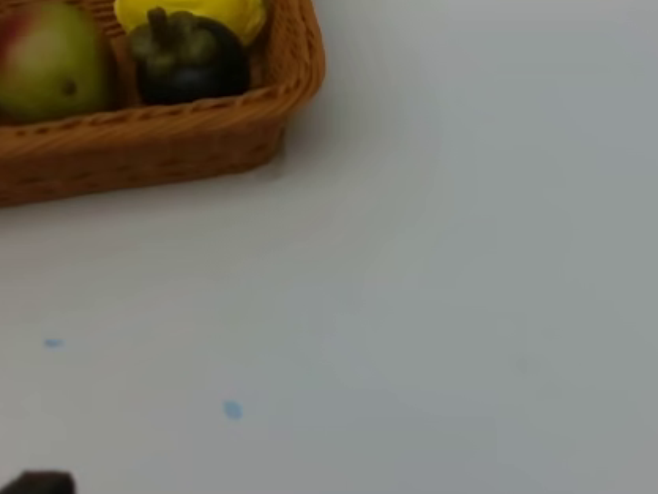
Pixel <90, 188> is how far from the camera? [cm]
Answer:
about 54.1 centimeters
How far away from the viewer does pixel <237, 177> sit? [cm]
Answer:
about 54.7 centimeters
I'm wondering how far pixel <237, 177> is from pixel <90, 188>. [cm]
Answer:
about 8.0 centimeters
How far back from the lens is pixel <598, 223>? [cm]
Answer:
about 49.8 centimeters
